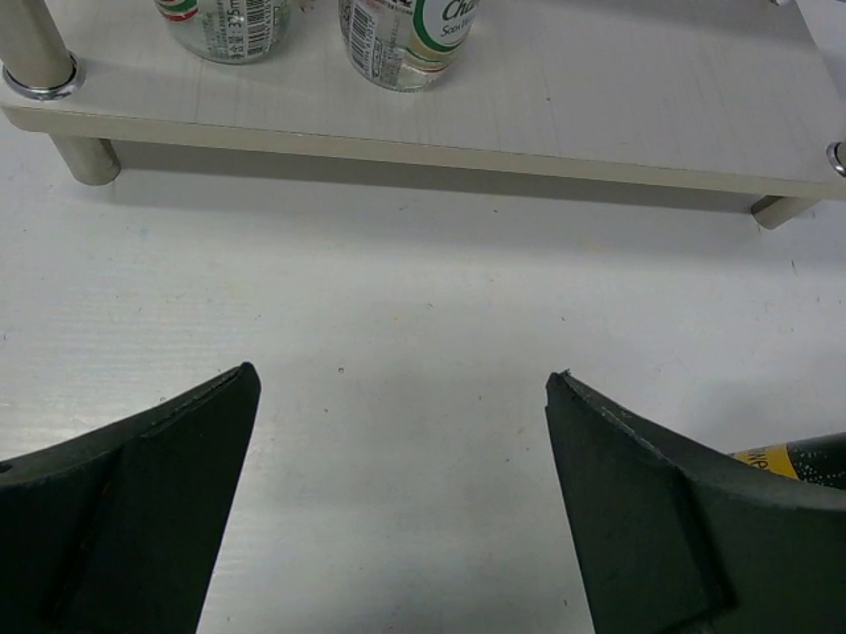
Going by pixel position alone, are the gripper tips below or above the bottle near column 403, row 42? below
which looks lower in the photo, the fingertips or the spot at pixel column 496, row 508 the spot at pixel column 496, row 508
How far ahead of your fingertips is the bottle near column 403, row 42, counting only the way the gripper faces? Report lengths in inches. 6.5 inches
